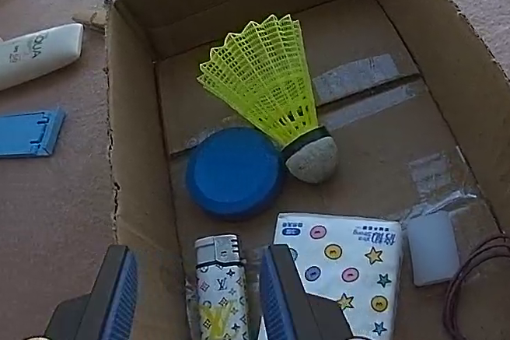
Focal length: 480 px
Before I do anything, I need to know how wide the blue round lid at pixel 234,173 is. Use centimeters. 4.9 centimeters
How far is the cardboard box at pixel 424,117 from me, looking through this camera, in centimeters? 23.7 centimeters
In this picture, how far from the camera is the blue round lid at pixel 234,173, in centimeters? 24.5 centimeters
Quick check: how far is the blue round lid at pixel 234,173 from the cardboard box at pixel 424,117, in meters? 0.108 meters
